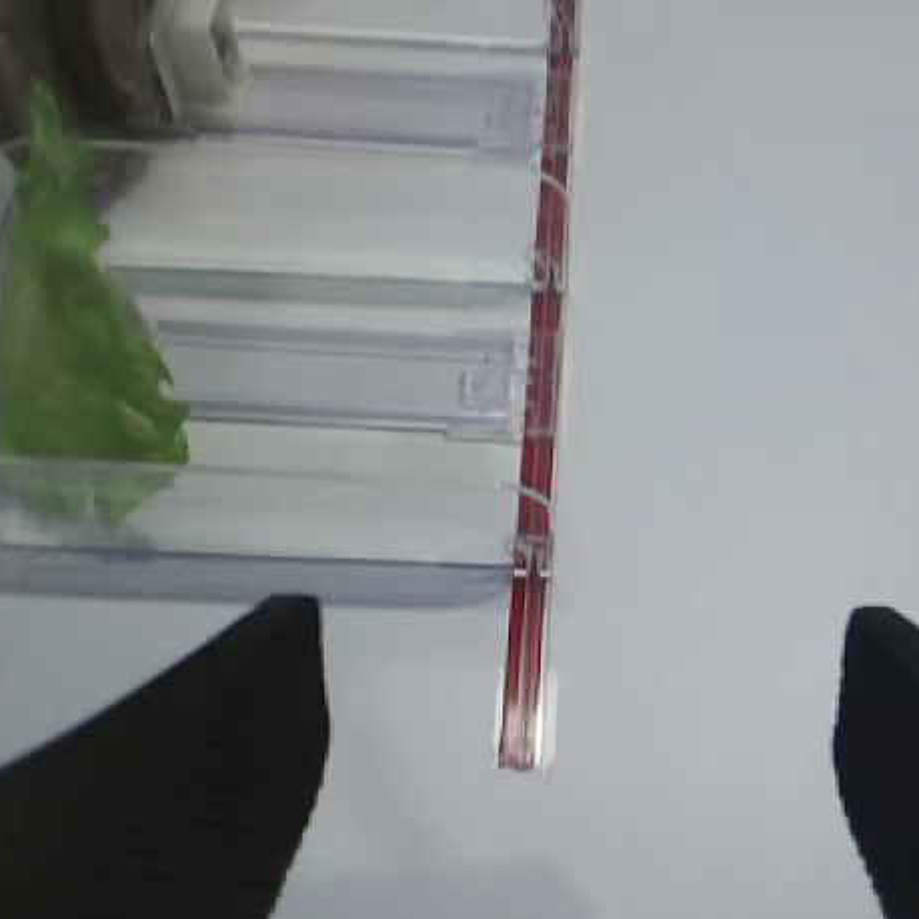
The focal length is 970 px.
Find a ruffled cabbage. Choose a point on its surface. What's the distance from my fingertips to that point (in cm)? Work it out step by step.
Where the fingertips would meet: at (592, 650), depth ≈ 12.2 cm
Ruffled cabbage: at (71, 341), depth ≈ 24.2 cm
Ahead = object depth - fingertip depth = 24.2 - 12.2 = 12.0 cm
Right of the fingertips ≈ -12.9 cm
Down from the fingertips ≈ -5.2 cm
Distance = √(ahead² + right² + down²) = √(12.0² + (-12.9)² + (-5.2)²) = 18.4 cm
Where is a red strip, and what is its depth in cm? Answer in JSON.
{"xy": [537, 603], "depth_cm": 29.3}
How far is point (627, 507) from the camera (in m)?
0.310
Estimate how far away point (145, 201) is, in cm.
35.3
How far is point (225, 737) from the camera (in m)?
0.091
